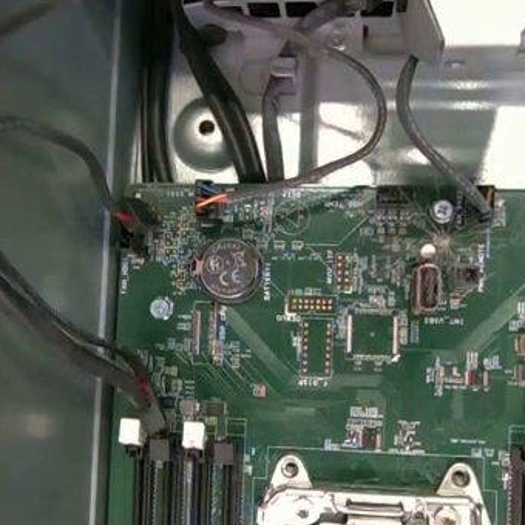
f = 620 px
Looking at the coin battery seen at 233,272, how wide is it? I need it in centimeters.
2.2 centimeters

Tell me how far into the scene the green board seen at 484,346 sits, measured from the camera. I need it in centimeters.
20.1 centimeters

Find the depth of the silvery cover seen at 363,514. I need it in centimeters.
19.8 centimeters

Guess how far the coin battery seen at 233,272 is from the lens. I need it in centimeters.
20.5 centimeters

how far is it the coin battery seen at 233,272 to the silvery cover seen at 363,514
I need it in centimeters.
8.9 centimeters

